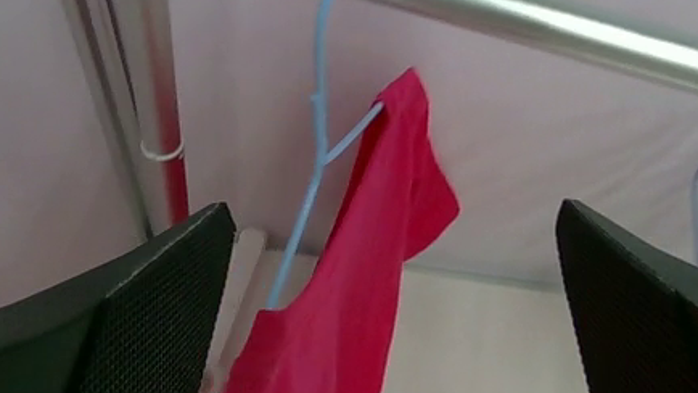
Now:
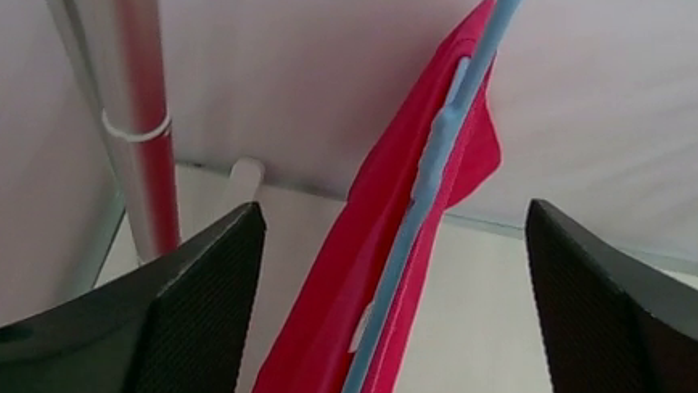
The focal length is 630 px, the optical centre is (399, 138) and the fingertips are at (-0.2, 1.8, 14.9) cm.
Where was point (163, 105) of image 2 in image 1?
[179, 136]
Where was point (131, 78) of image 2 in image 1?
[158, 112]
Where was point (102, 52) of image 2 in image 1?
[141, 98]
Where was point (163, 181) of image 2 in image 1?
[179, 196]
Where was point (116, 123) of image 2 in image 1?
[149, 148]
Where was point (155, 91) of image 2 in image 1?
[173, 124]
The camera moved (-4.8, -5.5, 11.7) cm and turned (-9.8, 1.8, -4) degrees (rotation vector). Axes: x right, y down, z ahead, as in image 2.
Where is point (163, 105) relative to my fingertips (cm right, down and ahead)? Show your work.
Same point in image 1: (179, 136)
Lens distortion: small
Without the rotation = (179, 136) rotated by (9.8, -1.8, 4) degrees = (157, 10)
Parallax in y = 10 - 105 = -95 px
Pixels from centre = 10 - 138 = -128 px
Depth = (focal length * move down - pixels from centre * move ahead) / parallax = (630 * (-5.5) - (-128) * 11.7) / (-95) = (-3465 - (-1497.6)) / (-95) = -1967.4 / (-95) = 20.7 cm
Right of the camera = (x - centre x) * depth / focal length = (163 - 399) * 20.7 / 630 = -7.8 cm
Down from the camera = (y - centre y) * depth / focal length = (105 - 138) * 20.7 / 630 = -1.1 cm
From the fingertips = (right, down, depth) - fingertips = (-7.8, -1.1, 20.7) - (-0.2, 1.8, 14.9) = (-7.6, -2.9, 5.8) cm
Would closing now pinch that exact spot? no
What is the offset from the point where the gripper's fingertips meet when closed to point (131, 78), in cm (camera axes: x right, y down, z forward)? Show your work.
Same point in image 1: (158, 112)
Lens distortion: small
Without the rotation = (158, 112) rotated by (9.8, -1.8, 4) degrees = (135, -17)
Parallax in y = -17 - 78 = -95 px
Pixels from centre = -17 - 138 = -155 px
Depth = (focal length * move down - pixels from centre * move ahead) / parallax = (630 * (-5.5) - (-155) * 11.7) / (-95) = (-3465 - (-1813.5)) / (-95) = -1651.5 / (-95) = 17.4 cm
Right of the camera = (x - centre x) * depth / focal length = (131 - 399) * 17.4 / 630 = -7.4 cm
Down from the camera = (y - centre y) * depth / focal length = (78 - 138) * 17.4 / 630 = -1.7 cm
From the fingertips = (right, down, depth) - fingertips = (-7.4, -1.7, 17.4) - (-0.2, 1.8, 14.9) = (-7.2, -3.5, 2.5) cm
Would closing now pinch that exact spot? no
